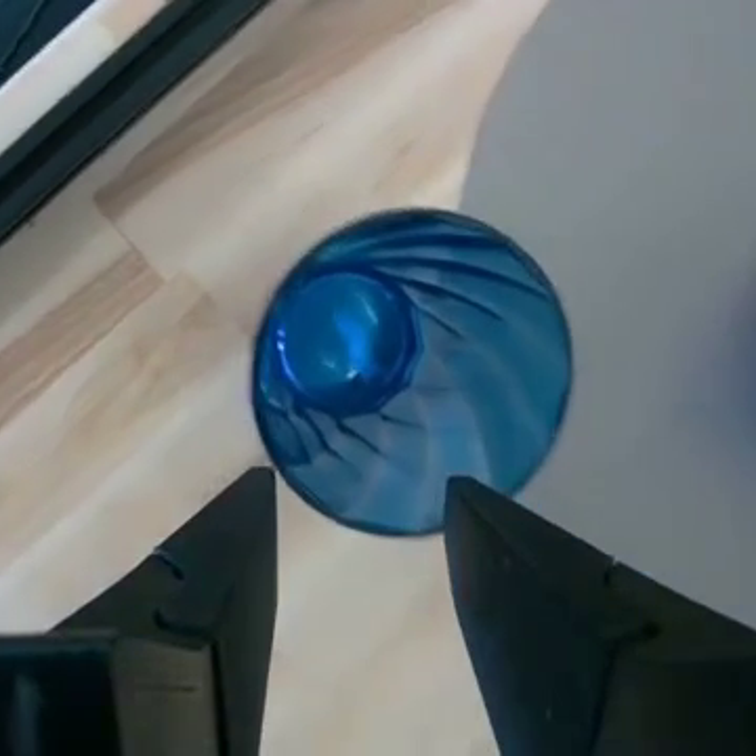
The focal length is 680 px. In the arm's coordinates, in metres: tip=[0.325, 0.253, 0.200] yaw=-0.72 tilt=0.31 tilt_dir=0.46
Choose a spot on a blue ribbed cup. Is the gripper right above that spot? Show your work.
Blue ribbed cup: pixel (416, 410)
Going straight down, the gripper lands at: (313, 438)
Error right in the picture ≈ 0.030 m
Error up in the picture ≈ 0.007 m
Picture right, in the arm's axes = (cos(yaw), sin(yaw)) = (cos(-0.72), sin(-0.72)) = (0.752, -0.659)
Picture up, in the arm's axes = (-sin(yaw), cos(yaw)) = (0.659, 0.752)
Move = error right * picture right + error up * picture up = 0.030 * (0.752, -0.659) + 0.007 * (0.659, 0.752) = (0.027, -0.015) m
New position = tip + move = (0.325, 0.253) + (0.027, -0.015) = (0.352, 0.238) m
Length of the move = sqrt(0.027^2 + (-0.015)^2) = 0.031 m
Lined up (within 0.02 m)? 0.031 >= 0.02, so no
